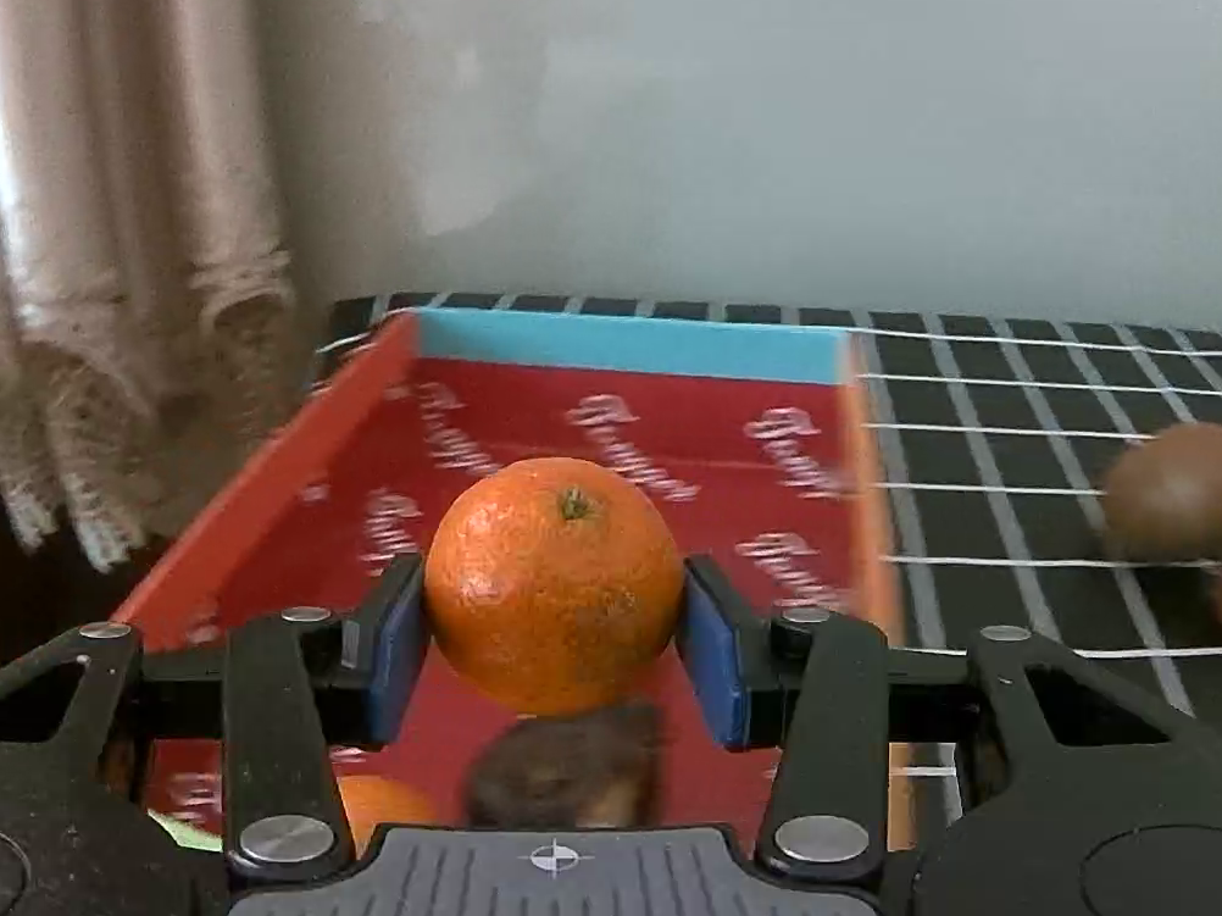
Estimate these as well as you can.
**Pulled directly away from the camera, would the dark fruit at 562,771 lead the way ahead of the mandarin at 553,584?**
yes

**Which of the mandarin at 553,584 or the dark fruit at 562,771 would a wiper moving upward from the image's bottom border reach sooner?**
the dark fruit

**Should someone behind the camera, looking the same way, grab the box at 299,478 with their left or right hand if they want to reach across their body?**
right

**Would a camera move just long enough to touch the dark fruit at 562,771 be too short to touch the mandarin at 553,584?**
no

